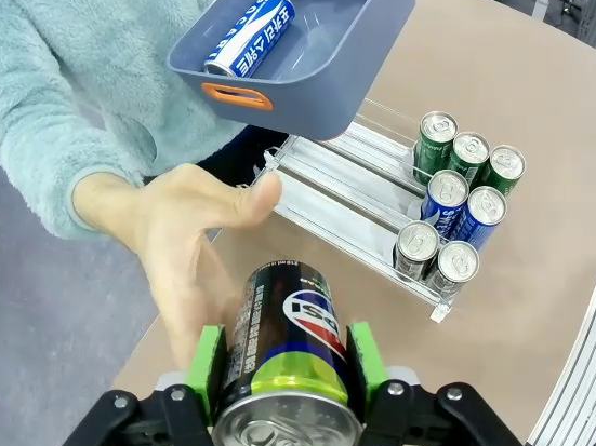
Input: Could you tell me how far apart point x=571, y=288 and point x=100, y=35 really are, in inches?
Output: 30.9 inches
Input: Distance to the dispenser at x=335, y=176 exceeds distance to point x=100, y=35 by how much, in inches?
Output: 8.8 inches
Input: Report the point-to-point distance between point x=419, y=232 and the dispenser at x=335, y=176. (Unit: inches)
Output: 8.6 inches
